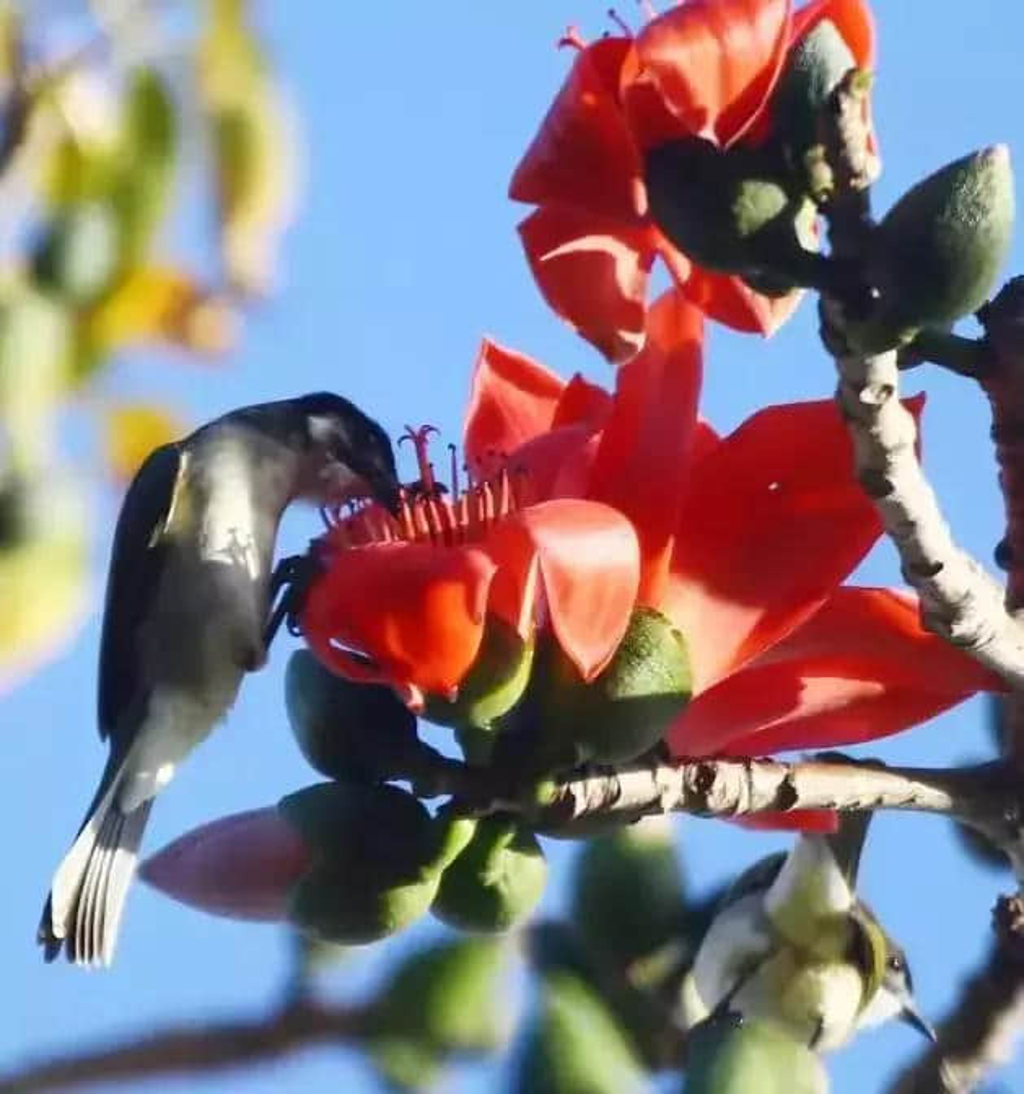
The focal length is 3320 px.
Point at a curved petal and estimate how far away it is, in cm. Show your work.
Pixel: (834, 682)
Edges: (668, 735), (951, 647)
Span in the image = √((951 - 668)² + (735 - 647)²) = 296 px
Actual span ≈ 8.3 cm
Distance = focal length × actual span / span in the image = 3320 × 8.3 / 296 = 93.1 cm
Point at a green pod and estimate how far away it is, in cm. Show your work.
Pixel: (938, 249)
Edges: (868, 352), (1006, 150)
Span in the image = √((1006 - 868)² + (352 - 150)²) = 245 px
Actual span ≈ 5.8 cm
Distance = focal length × actual span / span in the image = 3320 × 5.8 / 245 = 78.6 cm
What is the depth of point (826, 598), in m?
0.924
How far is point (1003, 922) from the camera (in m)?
0.900
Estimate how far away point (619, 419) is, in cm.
92.0
